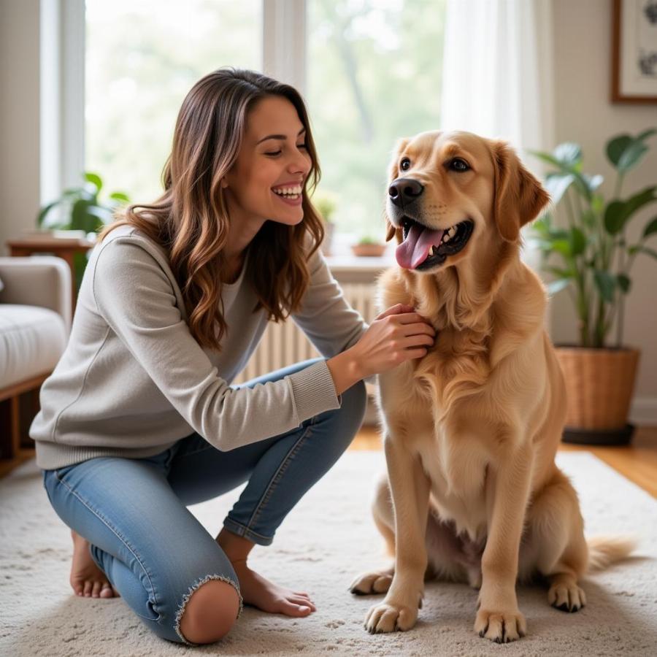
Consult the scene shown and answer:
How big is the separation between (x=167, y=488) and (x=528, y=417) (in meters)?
0.74

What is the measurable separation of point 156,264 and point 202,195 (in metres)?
0.17

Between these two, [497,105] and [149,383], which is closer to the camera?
[149,383]

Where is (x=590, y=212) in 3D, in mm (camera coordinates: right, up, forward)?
(1149, 510, 3656)

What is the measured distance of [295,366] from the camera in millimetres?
1963

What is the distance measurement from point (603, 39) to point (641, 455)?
200 cm

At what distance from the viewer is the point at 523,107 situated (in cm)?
385

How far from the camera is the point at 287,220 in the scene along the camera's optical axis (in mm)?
1733

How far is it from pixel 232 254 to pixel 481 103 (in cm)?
240

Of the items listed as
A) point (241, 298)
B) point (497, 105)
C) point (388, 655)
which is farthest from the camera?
point (497, 105)

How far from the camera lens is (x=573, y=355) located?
3600 millimetres

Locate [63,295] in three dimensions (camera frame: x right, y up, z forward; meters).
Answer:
(-1.01, 0.13, 3.18)

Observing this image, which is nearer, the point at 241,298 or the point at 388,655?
the point at 388,655

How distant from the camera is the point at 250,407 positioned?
1575 millimetres

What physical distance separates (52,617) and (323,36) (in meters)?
3.28

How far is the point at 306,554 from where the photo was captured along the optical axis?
214 cm

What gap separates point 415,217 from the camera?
5.13 feet

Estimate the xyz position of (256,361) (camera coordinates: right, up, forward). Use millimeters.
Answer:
(-341, -157, 3959)

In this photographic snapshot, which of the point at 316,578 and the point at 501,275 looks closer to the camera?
the point at 501,275

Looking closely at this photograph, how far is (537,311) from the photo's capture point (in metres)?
1.65

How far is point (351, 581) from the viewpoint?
1.93 m

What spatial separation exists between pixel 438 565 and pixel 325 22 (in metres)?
3.07

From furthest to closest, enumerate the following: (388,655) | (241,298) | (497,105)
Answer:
(497,105), (241,298), (388,655)
